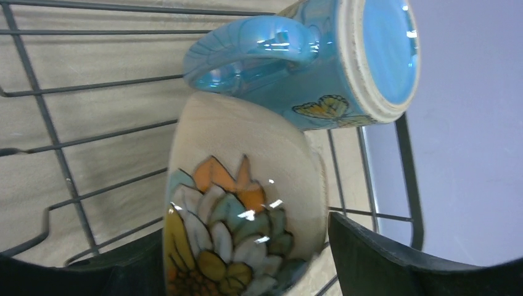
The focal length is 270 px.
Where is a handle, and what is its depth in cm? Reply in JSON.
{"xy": [264, 37], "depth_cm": 11.8}
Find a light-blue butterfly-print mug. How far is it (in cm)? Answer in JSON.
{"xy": [318, 61], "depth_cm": 13.3}
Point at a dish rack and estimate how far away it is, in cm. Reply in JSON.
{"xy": [37, 92], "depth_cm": 15.2}
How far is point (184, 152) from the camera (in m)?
0.095
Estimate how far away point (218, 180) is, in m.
0.094
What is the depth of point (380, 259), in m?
0.081
